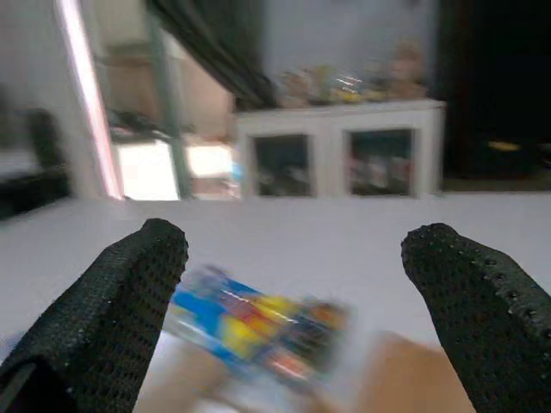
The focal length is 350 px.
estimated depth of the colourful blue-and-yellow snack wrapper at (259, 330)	33.1 cm
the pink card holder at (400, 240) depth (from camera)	No pink card holder visible
